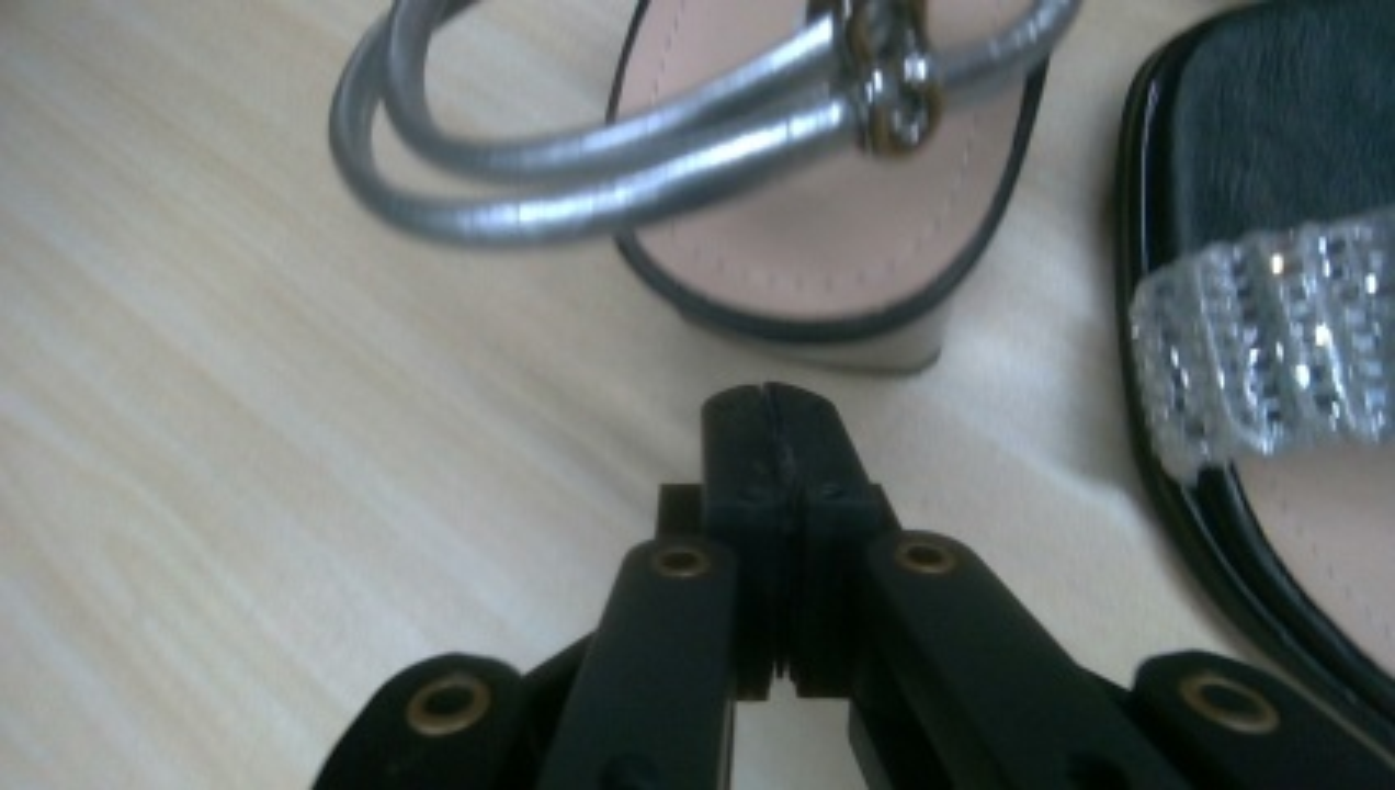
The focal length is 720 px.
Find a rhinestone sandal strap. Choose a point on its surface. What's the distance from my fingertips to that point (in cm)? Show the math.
Where the fingertips would meet: pixel (752, 436), depth ~ 11.2 cm
Rhinestone sandal strap: pixel (1261, 337), depth ~ 9.6 cm
Ahead = object depth - fingertip depth = 9.6 - 11.2 = -1.6 cm
Right of the fingertips ~ 6.8 cm
Down from the fingertips ~ -1.4 cm
Distance = sqrt(ahead**2 + right**2 + down**2) = sqrt((-1.6)**2 + 6.8**2 + (-1.4)**2) = 7.1 cm
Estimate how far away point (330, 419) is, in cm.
15.4
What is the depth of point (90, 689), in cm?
16.0
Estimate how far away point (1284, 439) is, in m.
0.09
